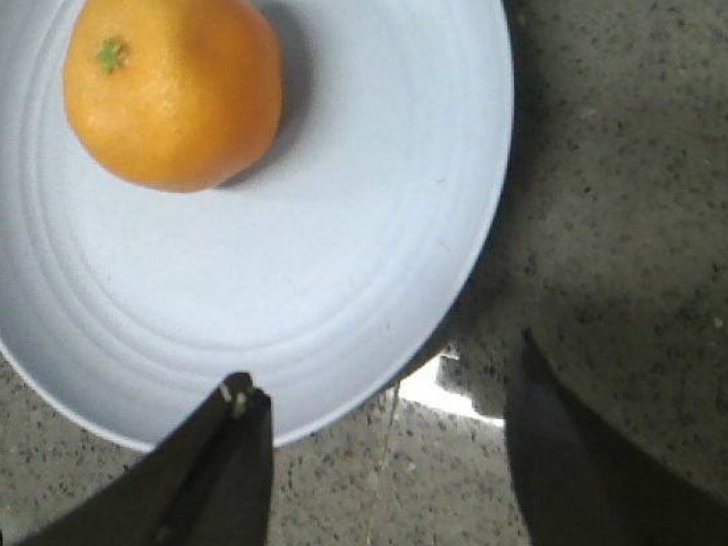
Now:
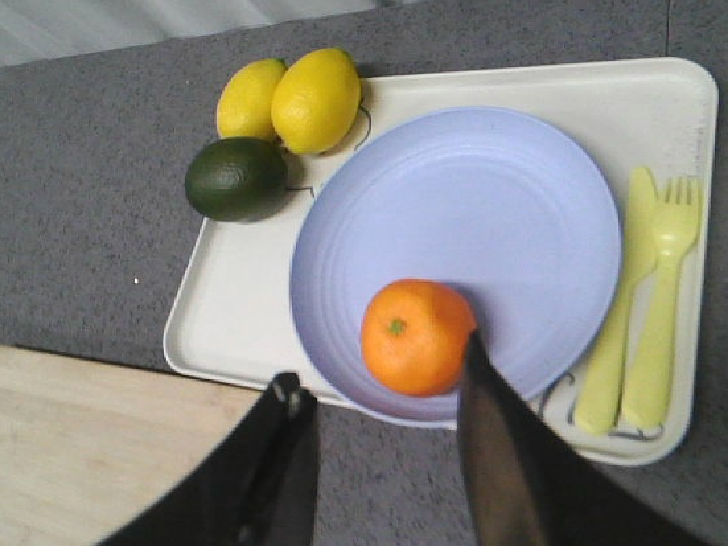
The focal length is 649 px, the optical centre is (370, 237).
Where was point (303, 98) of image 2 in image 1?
out of view
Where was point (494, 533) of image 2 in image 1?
on the gripper
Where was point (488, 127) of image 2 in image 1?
out of view
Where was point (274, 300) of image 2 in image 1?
out of view
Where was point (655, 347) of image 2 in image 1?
out of view
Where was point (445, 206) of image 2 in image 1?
out of view
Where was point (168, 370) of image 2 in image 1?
out of view
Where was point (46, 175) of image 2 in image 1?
out of view
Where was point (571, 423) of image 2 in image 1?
out of view
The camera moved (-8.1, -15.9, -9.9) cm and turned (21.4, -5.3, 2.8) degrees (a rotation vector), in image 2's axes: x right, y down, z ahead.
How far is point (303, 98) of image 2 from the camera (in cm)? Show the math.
Same point in image 1: out of view, so can't triangulate
Estimated depth ≈ 48.3 cm
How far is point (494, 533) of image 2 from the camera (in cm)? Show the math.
Same point in image 1: it moves with the camera, so can't triangulate
Estimated depth ≈ 8.8 cm
